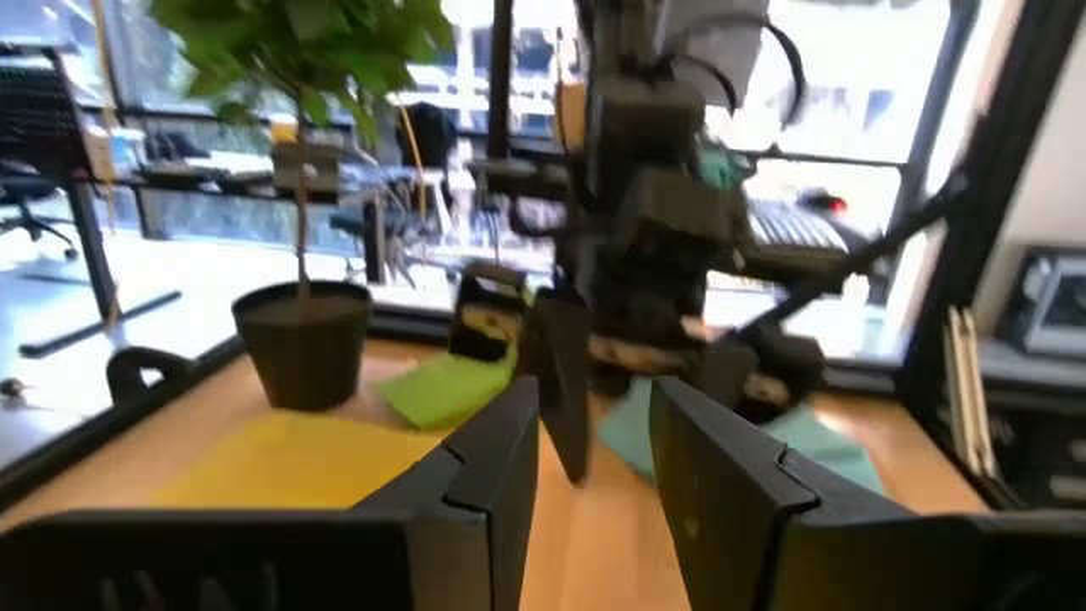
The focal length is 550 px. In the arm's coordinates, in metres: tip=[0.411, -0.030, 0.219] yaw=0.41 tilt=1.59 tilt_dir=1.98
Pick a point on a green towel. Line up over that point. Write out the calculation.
Green towel: pixel (445, 389)
Spot straight below the gripper: below the image
Gap right in the image: about -0.091 m
Gap up in the image: about 0.353 m
Image right, in the arm's axes = (cos(yaw), sin(yaw)) = (cos(0.41), sin(0.41)) = (0.917, 0.399)
Image up, in the arm's axes = (-sin(yaw), cos(yaw)) = (-0.399, 0.917)
Move = gap right * image right + gap up * image up = -0.091 * (0.917, 0.399) + 0.353 * (-0.399, 0.917) = (-0.224, 0.287) m
Goal = tip + move = (0.411, -0.030) + (-0.224, 0.287) = (0.187, 0.257) m
Length of the move = sqrt((-0.224)^2 + 0.287^2) = 0.364 m
Lined up already (within 0.02 m)? 0.364 >= 0.02, so no
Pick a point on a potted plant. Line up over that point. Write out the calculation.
Potted plant: pixel (307, 341)
Spot straight below the gripper: below the image
Gap right in the image: about -0.202 m
Gap up in the image: about 0.325 m
Image right, in the arm's axes = (cos(yaw), sin(yaw)) = (cos(0.41), sin(0.41)) = (0.917, 0.399)
Image up, in the arm's axes = (-sin(yaw), cos(yaw)) = (-0.399, 0.917)
Move = gap right * image right + gap up * image up = -0.202 * (0.917, 0.399) + 0.325 * (-0.399, 0.917) = (-0.315, 0.217) m
Goal = tip + move = (0.411, -0.030) + (-0.315, 0.217) = (0.096, 0.187) m
Length of the move = sqrt((-0.315)^2 + 0.217^2) = 0.383 m
Lined up already (within 0.02 m)? 0.383 >= 0.02, so no
